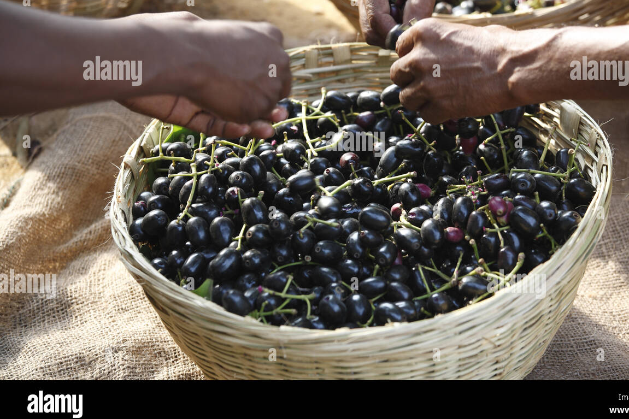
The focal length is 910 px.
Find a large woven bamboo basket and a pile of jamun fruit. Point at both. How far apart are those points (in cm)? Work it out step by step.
Large woven bamboo basket: pixel (391, 346), depth ≈ 62.1 cm
Pile of jamun fruit: pixel (356, 213), depth ≈ 73.4 cm
Offset across the image ≈ 8.8 cm
Depth offset = 73.4 - 62.1 = 11.3 cm
Straight-line distance = √(offset across the image² + depth offset²) = √(8.8² + 11.3²) = 14.3 cm
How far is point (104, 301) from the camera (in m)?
0.904
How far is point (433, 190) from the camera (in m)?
0.763
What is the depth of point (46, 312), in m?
0.892
